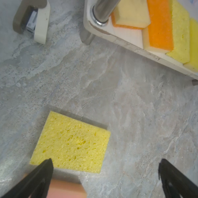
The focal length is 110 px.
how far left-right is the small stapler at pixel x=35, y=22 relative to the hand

10.1 centimetres left or so.

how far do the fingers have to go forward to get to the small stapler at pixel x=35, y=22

13.6 centimetres along the approach axis.

